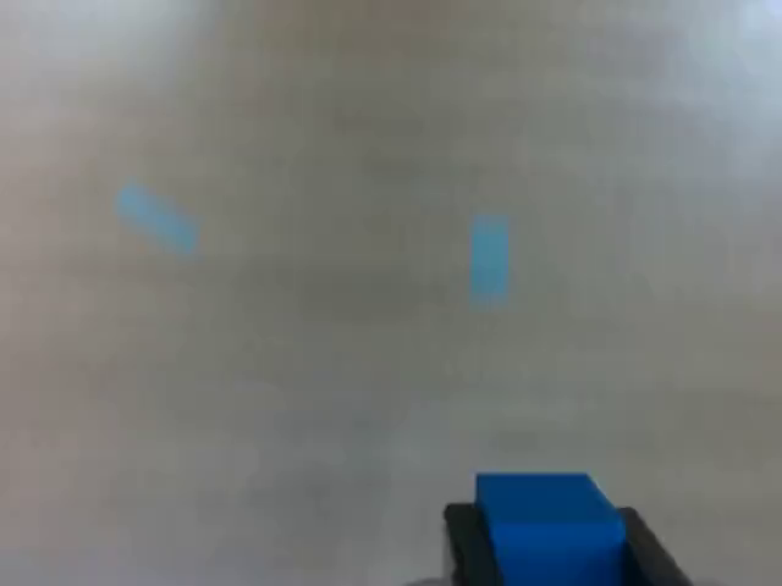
Taking its longest dimension, the light blue tape strip at x=139, y=208 measures about twenty-four millimetres.
For the light blue tape strip at x=139, y=208, the width is ten millimetres.
